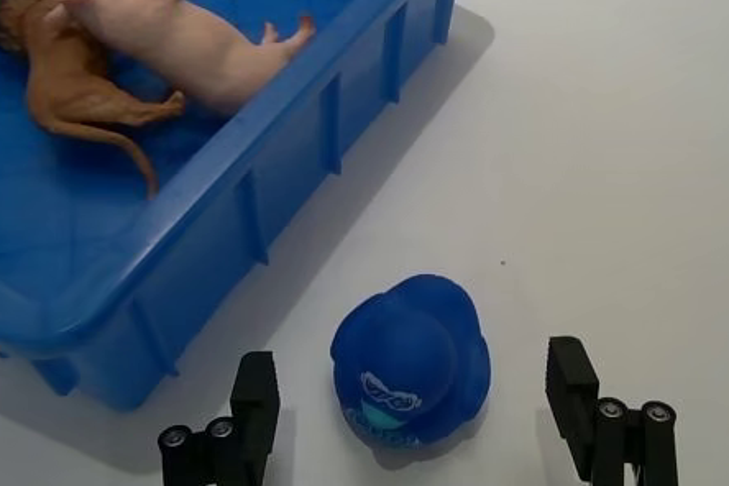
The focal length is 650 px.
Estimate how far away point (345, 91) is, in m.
0.223
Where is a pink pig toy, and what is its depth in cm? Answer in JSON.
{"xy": [184, 18], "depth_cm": 22.4}
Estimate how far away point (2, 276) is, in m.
0.209
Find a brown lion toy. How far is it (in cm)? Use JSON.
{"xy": [59, 71], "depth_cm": 22.2}
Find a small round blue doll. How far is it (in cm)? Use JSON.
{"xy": [411, 360], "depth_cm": 16.9}
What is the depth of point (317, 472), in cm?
18.5
